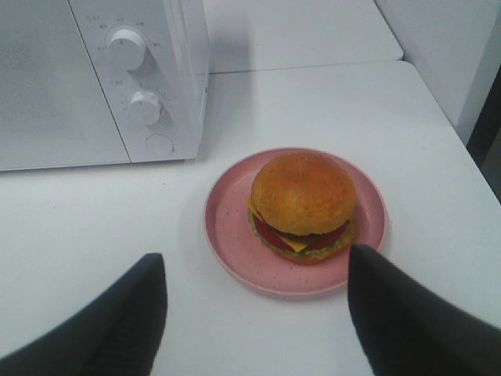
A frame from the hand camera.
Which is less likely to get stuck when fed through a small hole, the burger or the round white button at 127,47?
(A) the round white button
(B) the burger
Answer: (A)
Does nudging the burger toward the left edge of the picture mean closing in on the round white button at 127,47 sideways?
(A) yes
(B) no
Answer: (A)
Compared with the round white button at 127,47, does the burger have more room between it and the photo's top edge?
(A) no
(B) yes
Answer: (B)
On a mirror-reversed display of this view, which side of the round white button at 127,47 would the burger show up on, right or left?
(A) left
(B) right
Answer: (A)
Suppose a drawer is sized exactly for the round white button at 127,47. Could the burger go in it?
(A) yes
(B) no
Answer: (B)
